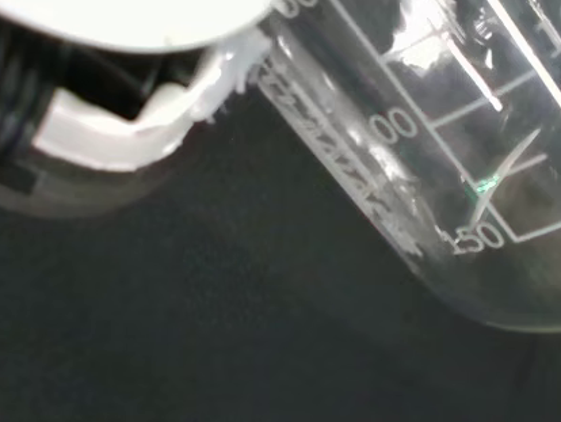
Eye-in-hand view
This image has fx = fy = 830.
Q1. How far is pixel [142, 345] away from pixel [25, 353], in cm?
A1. 3.3 cm or so.

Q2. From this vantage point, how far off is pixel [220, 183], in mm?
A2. Roughly 249 mm from the viewpoint.

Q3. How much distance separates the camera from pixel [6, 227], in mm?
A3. 215 mm.

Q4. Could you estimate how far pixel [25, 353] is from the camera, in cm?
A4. That's 21.5 cm.

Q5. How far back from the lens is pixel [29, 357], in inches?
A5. Around 8.5 in.

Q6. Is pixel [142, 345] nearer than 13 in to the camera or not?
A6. Yep.

